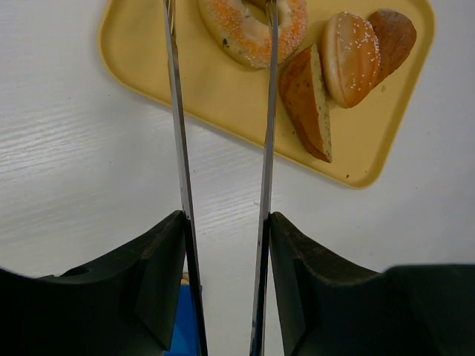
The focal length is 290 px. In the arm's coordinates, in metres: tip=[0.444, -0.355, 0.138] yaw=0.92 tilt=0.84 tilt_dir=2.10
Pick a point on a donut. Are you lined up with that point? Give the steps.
Donut: at (240, 33)
Spot straight below the gripper: (182, 185)
Error right in the image ≈ 0.041 m
Error up in the image ≈ 0.119 m
Image right, in the arm's axes = (cos(yaw), sin(yaw)) = (cos(0.92), sin(0.92)) = (0.606, 0.796)
Image up, in the arm's axes = (-sin(yaw), cos(yaw)) = (-0.796, 0.606)
Move = error right · image right + error up · image up = 0.041 · (0.606, 0.796) + 0.119 · (-0.796, 0.606) = (-0.070, 0.105) m
New position = tip + move = (0.444, -0.355) + (-0.070, 0.105) = (0.374, -0.250) m
Distance to move = √((-0.070)² + 0.105²) = 0.126 m
Lined up (within 0.02 m)? 0.126 ≥ 0.02, so no
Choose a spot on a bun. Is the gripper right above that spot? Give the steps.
Bun: at (350, 48)
Spot straight below the gripper: (182, 185)
Error right in the image ≈ 0.133 m
Error up in the image ≈ 0.114 m
Image right, in the arm's axes = (cos(yaw), sin(yaw)) = (cos(0.92), sin(0.92)) = (0.606, 0.796)
Image up, in the arm's axes = (-sin(yaw), cos(yaw)) = (-0.796, 0.606)
Move = error right · image right + error up · image up = 0.133 · (0.606, 0.796) + 0.114 · (-0.796, 0.606) = (-0.010, 0.175) m
New position = tip + move = (0.444, -0.355) + (-0.010, 0.175) = (0.434, -0.180) m
Distance to move = √((-0.010)² + 0.175²) = 0.175 m
Lined up (within 0.02 m)? 0.175 ≥ 0.02, so no
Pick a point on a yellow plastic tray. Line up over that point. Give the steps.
Yellow plastic tray: at (225, 93)
Spot straight below the gripper: (182, 185)
Error right in the image ≈ 0.039 m
Error up in the image ≈ 0.079 m
Image right, in the arm's axes = (cos(yaw), sin(yaw)) = (cos(0.92), sin(0.92)) = (0.606, 0.796)
Image up, in the arm's axes = (-sin(yaw), cos(yaw)) = (-0.796, 0.606)
Move = error right · image right + error up · image up = 0.039 · (0.606, 0.796) + 0.079 · (-0.796, 0.606) = (-0.039, 0.079) m
New position = tip + move = (0.444, -0.355) + (-0.039, 0.079) = (0.405, -0.276) m
Distance to move = √((-0.039)² + 0.079²) = 0.088 m
Lined up before moving (within 0.02 m)? 0.088 ≥ 0.02, so no
